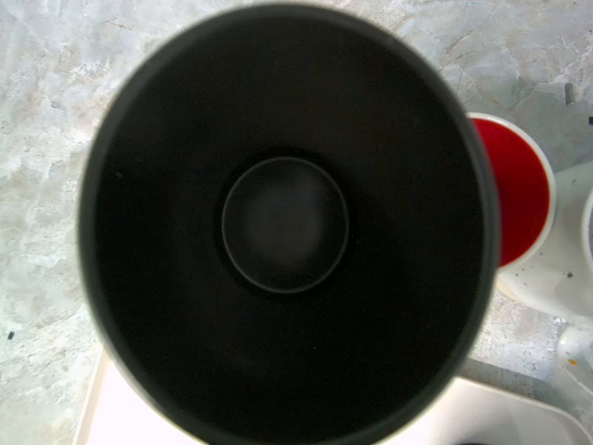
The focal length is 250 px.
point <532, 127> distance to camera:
22.4 centimeters
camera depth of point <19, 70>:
25.9 centimeters
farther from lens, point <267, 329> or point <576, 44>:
point <576, 44>
